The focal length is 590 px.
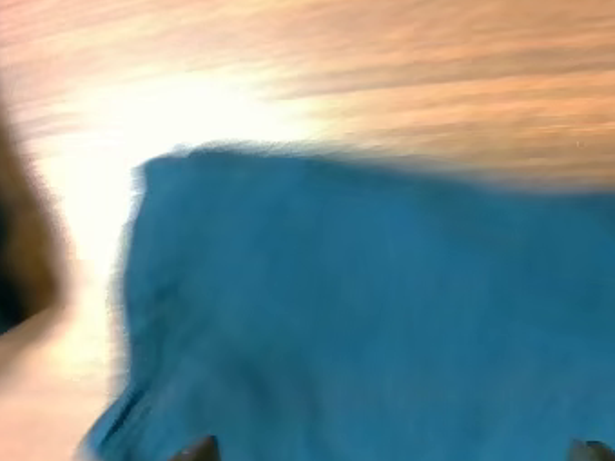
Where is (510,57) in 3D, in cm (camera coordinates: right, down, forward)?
(9.9, -8.5, 27.9)

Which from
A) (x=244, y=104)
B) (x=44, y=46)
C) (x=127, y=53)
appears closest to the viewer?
(x=244, y=104)

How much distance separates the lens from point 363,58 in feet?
1.029

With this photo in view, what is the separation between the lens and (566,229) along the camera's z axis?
0.260 m

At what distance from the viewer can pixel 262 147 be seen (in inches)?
13.24

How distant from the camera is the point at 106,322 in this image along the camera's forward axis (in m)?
0.374

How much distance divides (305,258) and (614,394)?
16.7cm

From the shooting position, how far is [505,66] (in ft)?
0.917

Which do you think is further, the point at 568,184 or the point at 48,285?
the point at 48,285

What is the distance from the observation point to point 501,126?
0.278 m

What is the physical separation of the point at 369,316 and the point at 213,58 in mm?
175

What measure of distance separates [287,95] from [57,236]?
175 millimetres

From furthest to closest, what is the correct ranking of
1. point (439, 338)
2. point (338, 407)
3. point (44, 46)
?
point (44, 46), point (338, 407), point (439, 338)

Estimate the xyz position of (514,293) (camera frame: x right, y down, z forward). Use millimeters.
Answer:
(98, 30, 268)

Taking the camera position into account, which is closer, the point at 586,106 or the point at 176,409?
the point at 586,106

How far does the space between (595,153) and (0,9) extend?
15.45 inches

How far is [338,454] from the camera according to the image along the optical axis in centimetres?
30.0

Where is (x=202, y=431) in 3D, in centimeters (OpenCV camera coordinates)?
(-5.7, 11.2, 33.8)

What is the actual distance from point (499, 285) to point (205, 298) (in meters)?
0.165

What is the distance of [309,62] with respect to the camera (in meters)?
0.328

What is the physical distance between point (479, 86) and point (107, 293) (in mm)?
247

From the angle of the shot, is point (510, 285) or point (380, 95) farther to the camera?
point (380, 95)

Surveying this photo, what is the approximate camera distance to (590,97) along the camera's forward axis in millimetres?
260
